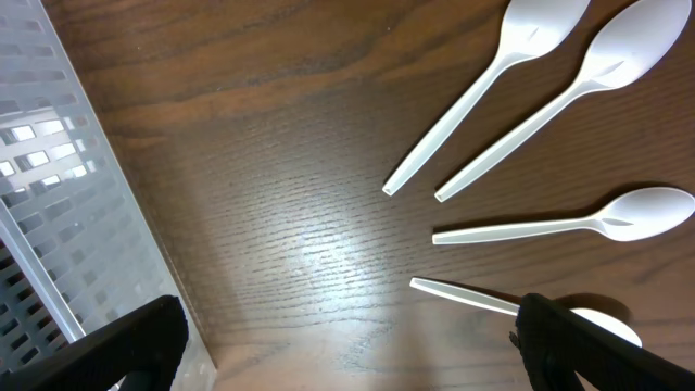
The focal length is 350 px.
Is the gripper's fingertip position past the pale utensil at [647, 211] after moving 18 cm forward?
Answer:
yes
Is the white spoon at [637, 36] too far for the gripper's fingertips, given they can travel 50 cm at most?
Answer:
no
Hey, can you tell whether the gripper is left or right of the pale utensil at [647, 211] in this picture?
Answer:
left
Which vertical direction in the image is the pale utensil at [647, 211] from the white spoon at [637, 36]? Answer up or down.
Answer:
down
